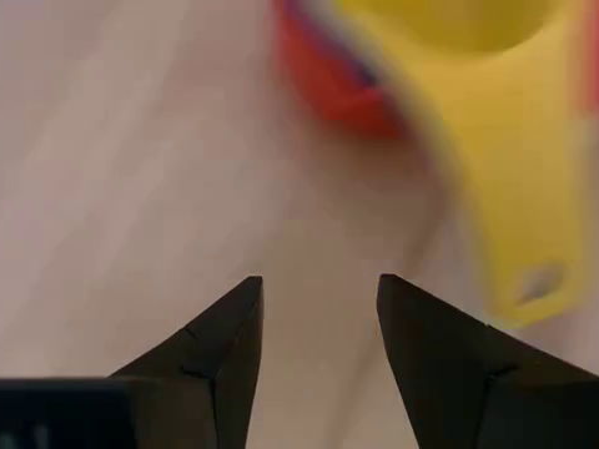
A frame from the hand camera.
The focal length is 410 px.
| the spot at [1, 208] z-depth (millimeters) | 138 |
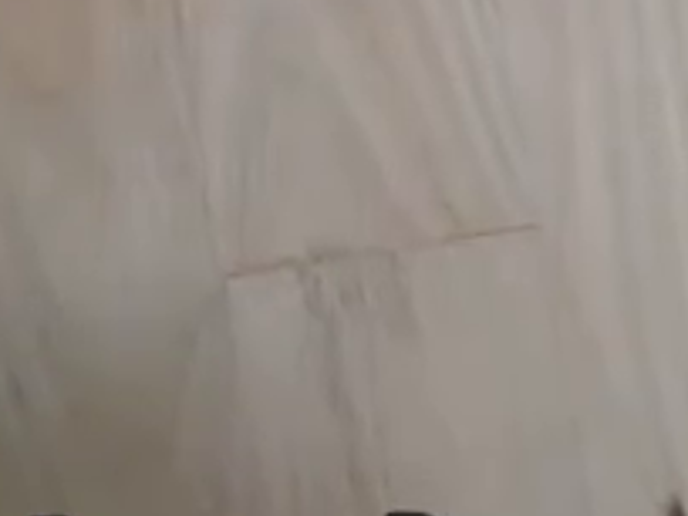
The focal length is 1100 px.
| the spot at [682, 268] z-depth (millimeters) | 172 |
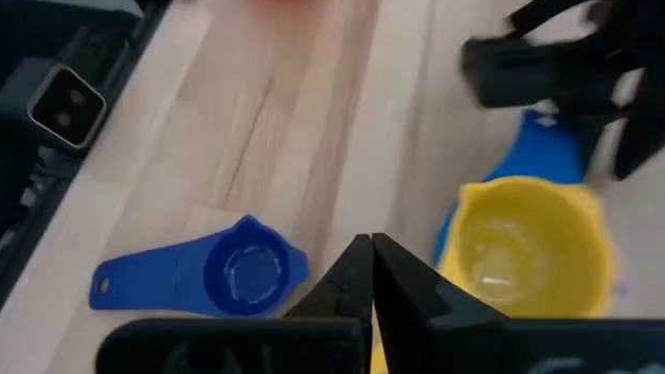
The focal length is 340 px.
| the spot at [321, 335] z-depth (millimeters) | 34 |
